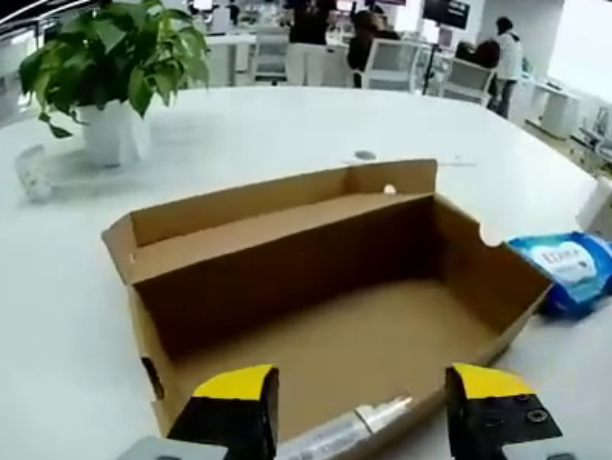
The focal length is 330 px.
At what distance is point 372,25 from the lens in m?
2.311

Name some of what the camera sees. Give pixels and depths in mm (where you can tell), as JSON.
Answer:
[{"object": "shoe box", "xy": [323, 306], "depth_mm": 299}, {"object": "small silver tube", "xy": [339, 431], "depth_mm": 180}, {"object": "white worktop", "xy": [0, 353]}]

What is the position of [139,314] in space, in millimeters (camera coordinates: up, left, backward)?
(-53, 110, -185)

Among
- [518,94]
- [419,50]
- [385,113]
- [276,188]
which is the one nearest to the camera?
[276,188]

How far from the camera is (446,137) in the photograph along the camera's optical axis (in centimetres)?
72.1

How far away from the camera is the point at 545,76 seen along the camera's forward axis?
3867mm

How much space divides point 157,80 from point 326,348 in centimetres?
45.8

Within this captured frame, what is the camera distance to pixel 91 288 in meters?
0.302

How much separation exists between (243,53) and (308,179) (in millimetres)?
3144

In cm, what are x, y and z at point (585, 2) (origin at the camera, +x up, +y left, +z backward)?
(372.8, -418.6, -268.9)

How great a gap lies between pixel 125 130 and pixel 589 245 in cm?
76.0

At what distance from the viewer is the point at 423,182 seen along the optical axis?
327mm

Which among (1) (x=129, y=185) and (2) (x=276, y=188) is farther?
(1) (x=129, y=185)

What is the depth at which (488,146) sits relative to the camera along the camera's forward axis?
2.299 feet

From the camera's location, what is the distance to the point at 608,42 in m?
2.562

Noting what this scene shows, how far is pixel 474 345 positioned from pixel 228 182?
0.401m

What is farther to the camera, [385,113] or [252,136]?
[385,113]

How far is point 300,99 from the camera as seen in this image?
90.3 centimetres
